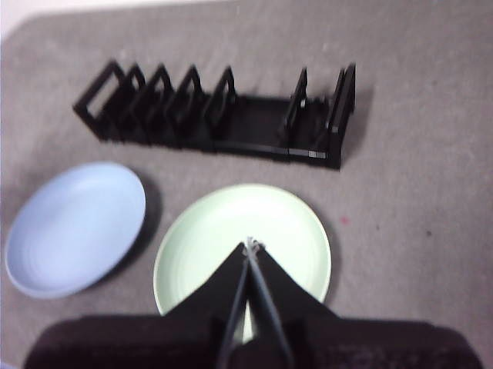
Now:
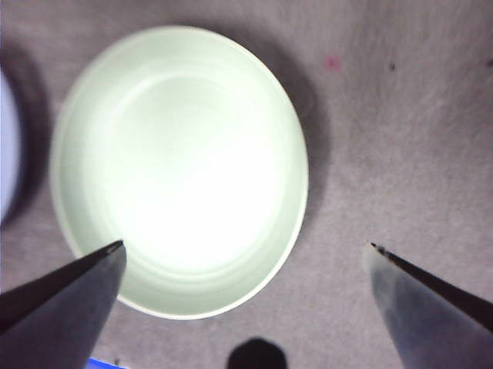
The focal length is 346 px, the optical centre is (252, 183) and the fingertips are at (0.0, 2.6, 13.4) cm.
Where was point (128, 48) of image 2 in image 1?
[228, 192]
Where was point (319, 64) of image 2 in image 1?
[338, 220]
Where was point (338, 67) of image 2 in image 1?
[348, 223]
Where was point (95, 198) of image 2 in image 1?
[176, 273]
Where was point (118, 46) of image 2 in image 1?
[221, 191]
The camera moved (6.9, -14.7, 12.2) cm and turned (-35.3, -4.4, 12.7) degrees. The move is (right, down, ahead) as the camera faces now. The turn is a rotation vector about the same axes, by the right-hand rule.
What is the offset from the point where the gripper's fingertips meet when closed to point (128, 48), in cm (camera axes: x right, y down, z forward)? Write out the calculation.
In image 1: (228, 192)
Lens distortion: small
Without the rotation = (228, 192) rotated by (35.3, 4.4, -12.7) degrees = (229, -43)
Parallax in x = 229 - 128 = 101 px
Pixels from centre = 229 - 252 = -23 px
Depth = (focal length × move right - pixels from centre × move ahead) / parallax = (346 × 6.9 - (-23) × 12.2) / 101 = (2387.4 - (-280.6)) / 101 = 2668 / 101 = 26.4 cm
Right of the camera = (x - centre x) × depth / focal length = (128 - 252) × 26.4 / 346 = -9.5 cm
Down from the camera = (y - centre y) × depth / focal length = (48 - 183) × 26.4 / 346 = -10.3 cm
From the fingertips = (right, down, depth) - fingertips = (-9.5, -10.3, 26.4) - (0.0, 2.6, 13.4) = (-9.5, -12.9, 13.0) cm
Between the fingers? no
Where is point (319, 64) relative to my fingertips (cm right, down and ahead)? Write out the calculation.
In image 1: (338, 220)
Lens distortion: small
Without the rotation = (338, 220) rotated by (35.3, 4.4, -12.7) degrees = (364, -40)
Parallax in y = -40 - 64 = -104 px
Pixels from centre = -40 - 183 = -223 px
Depth = (focal length × move down - pixels from centre × move ahead) / parallax = (346 × (-14.7) - (-223) × 12.2) / (-104) = (-5086.2 - (-2720.6)) / (-104) = -2365.6 / (-104) = 22.7 cm
Right of the camera = (x - centre x) × depth / focal length = (319 - 252) × 22.7 / 346 = 4.4 cm
Down from the camera = (y - centre y) × depth / focal length = (64 - 183) × 22.7 / 346 = -7.8 cm
From the fingertips = (right, down, depth) - fingertips = (4.4, -7.8, 22.7) - (0.0, 2.6, 13.4) = (4.4, -10.4, 9.3) cm
Between the fingers? no
